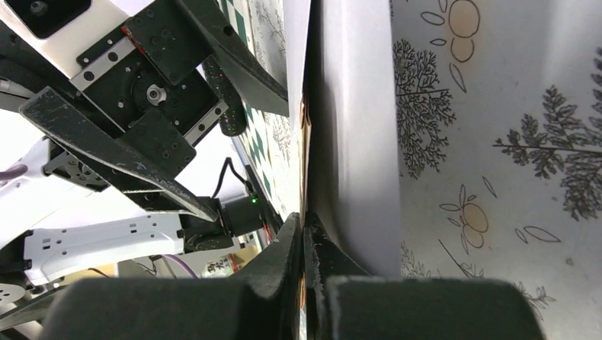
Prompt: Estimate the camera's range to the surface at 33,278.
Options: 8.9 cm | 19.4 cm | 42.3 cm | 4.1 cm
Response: 42.3 cm

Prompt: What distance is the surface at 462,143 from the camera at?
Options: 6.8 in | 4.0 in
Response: 4.0 in

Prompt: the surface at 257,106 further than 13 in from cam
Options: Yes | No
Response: No

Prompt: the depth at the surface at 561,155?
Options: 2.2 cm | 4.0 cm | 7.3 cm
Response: 7.3 cm

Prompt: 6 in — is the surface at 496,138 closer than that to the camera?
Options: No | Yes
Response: Yes

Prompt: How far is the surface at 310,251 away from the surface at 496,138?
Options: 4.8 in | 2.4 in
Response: 2.4 in

